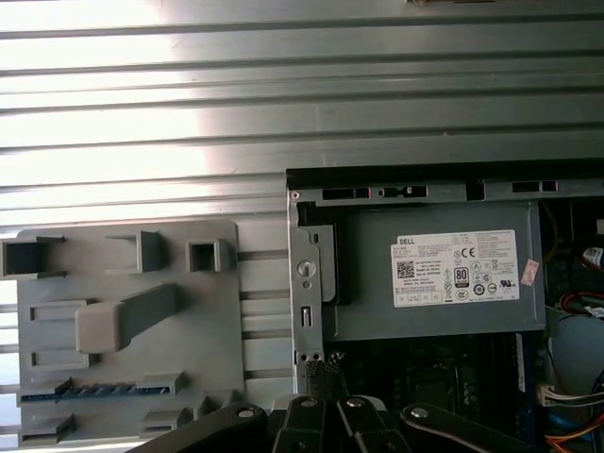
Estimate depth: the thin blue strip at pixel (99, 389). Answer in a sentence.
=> It's roughly 35.4 cm from the lens.
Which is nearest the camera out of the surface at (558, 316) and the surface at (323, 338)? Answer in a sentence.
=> Pretty sure it's the surface at (323, 338).
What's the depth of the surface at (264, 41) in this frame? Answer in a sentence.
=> The camera is 38.7 cm from the surface at (264, 41).
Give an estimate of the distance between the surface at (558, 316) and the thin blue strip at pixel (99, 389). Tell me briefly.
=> About 45.8 cm apart.
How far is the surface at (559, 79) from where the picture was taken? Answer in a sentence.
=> That's 39.3 cm.
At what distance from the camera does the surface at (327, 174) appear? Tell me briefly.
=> 21.1 cm from the camera.
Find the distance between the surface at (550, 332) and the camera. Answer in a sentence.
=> I'd say 37.6 cm.
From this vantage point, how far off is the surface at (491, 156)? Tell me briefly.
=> Estimated at 38.8 cm.
